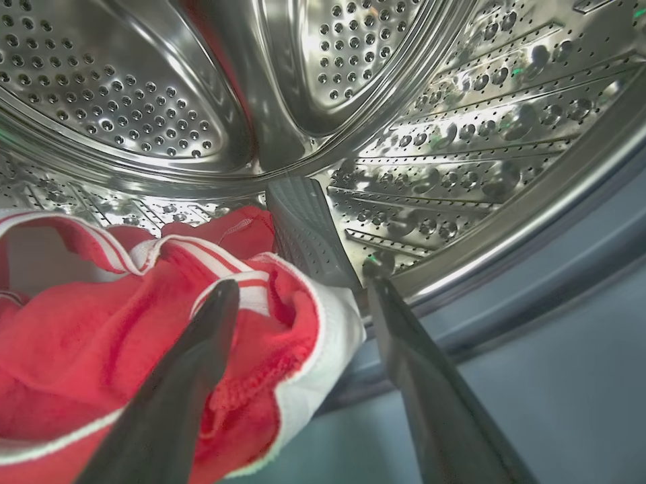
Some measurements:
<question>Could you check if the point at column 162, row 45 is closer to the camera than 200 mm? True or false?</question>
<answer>false</answer>
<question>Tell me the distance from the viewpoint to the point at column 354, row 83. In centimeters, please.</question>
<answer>34.4 cm from the camera.</answer>
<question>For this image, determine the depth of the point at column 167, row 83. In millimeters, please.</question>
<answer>Its depth is about 326 mm.</answer>
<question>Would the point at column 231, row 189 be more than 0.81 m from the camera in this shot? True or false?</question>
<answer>false</answer>
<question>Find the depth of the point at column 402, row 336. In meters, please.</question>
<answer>That's 0.079 m.</answer>
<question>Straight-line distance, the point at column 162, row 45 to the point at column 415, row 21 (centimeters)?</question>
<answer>About 23.4 cm apart.</answer>
